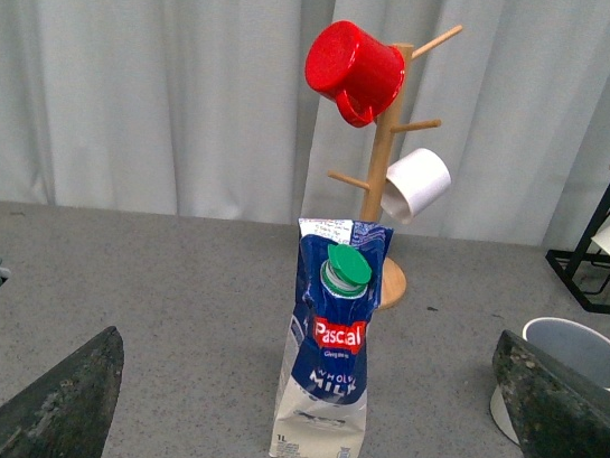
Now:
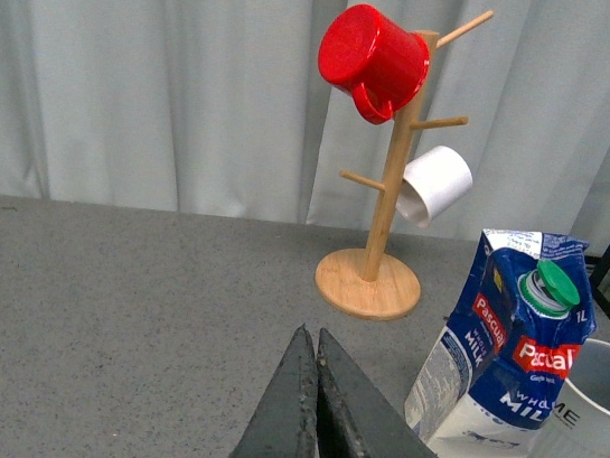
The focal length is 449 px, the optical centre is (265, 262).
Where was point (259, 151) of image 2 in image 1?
[253, 156]
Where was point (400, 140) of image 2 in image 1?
[382, 142]
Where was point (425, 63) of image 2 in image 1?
[402, 72]
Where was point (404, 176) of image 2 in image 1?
[387, 176]
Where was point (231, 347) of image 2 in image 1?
[229, 336]
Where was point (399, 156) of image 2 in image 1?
[381, 157]
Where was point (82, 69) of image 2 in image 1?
[87, 82]
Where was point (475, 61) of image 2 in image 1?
[451, 69]
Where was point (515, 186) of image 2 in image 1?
[494, 186]
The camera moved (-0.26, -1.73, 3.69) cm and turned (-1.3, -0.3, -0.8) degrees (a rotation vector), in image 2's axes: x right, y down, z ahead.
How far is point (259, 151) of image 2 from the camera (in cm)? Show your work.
Match in image 1: (253, 156)
Lens distortion: small
Without the rotation = (253, 156) rotated by (1.3, 0.3, 0.8) degrees = (257, 145)
Shift in y = 145 - 151 = -6 px, too small to triangulate
Estimated depth ≈ 61.9 cm
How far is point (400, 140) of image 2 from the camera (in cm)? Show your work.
Match in image 1: (382, 142)
Lens distortion: small
Without the rotation = (382, 142) rotated by (1.3, 0.3, 0.8) degrees = (387, 133)
Shift in x = 387 - 400 = -13 px
Pixels from centre = 387 - 265 = 122 px
Depth = (focal length * move right - pixels from centre * move ahead) / shift = (449 * (-0.26) - 122 * 3.69) / (-13) = (-116.74 - 450.18) / (-13) = -566.92 / (-13) = 43.6 cm
